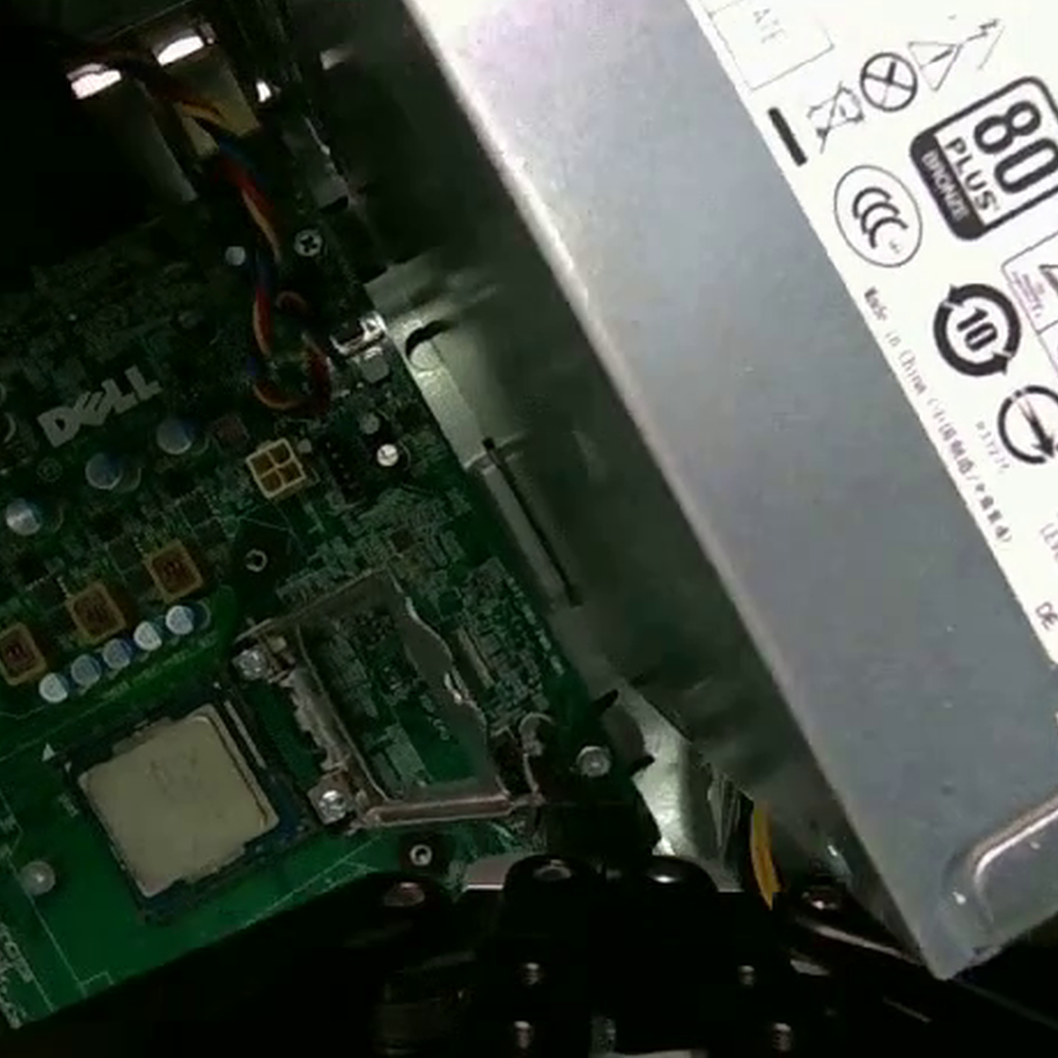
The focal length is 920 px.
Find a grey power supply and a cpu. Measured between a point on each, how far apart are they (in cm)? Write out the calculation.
Grey power supply: pixel (851, 411), depth ≈ 6.7 cm
Cpu: pixel (176, 798), depth ≈ 19.4 cm
Offset across the image ≈ 12.1 cm
Depth offset = 19.4 - 6.7 = 12.7 cm
Straight-line distance = √(offset across the image² + depth offset²) = √(12.1² + 12.7²) = 17.5 cm
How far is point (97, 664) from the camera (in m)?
0.19
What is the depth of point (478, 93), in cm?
6.5
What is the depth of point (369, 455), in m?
0.20
